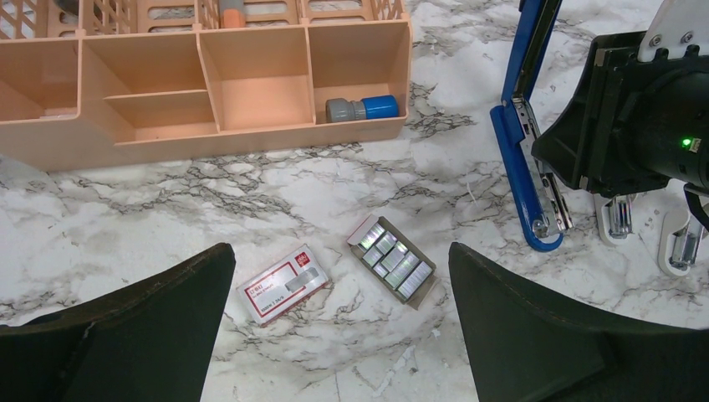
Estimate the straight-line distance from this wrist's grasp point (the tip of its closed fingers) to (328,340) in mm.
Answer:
185

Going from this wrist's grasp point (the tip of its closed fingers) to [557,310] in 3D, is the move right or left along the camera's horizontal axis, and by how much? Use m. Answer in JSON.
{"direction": "right", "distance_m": 0.051}

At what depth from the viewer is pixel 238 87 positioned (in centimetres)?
32.9

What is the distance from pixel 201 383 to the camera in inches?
4.63

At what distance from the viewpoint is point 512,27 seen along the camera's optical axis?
0.41 metres

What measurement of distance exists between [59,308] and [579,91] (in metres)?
0.43

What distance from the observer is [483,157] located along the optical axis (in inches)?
14.31

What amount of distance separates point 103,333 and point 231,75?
0.966ft

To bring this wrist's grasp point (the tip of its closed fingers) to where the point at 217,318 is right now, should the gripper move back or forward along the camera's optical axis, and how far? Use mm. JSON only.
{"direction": "back", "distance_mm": 19}

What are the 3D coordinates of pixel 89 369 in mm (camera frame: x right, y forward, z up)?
(-51, 67, -31)

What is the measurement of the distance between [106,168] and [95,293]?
0.357 feet

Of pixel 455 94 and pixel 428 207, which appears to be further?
pixel 455 94

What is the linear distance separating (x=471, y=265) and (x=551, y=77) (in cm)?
36.2

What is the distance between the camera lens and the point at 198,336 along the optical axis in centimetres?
11.5

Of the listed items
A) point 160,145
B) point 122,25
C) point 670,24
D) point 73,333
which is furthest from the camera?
point 122,25

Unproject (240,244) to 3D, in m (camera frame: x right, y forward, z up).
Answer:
(-0.103, 0.318, -0.035)

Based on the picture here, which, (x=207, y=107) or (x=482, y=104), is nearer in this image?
(x=207, y=107)

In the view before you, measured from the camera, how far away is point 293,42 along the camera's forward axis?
289 millimetres

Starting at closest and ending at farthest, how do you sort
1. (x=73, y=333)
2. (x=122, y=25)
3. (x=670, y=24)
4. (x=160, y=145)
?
(x=73, y=333), (x=670, y=24), (x=160, y=145), (x=122, y=25)

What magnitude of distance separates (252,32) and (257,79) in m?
0.06

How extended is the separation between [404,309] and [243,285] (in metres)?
0.14

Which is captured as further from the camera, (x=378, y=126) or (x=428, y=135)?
(x=428, y=135)

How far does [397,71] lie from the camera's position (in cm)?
33.1

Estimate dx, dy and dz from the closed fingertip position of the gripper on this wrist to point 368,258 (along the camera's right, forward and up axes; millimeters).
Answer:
(16, 168, -27)

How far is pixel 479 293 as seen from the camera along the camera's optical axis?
113 millimetres

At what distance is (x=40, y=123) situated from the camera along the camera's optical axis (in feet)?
0.80

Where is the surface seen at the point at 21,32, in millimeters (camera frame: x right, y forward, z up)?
(-293, 313, 151)
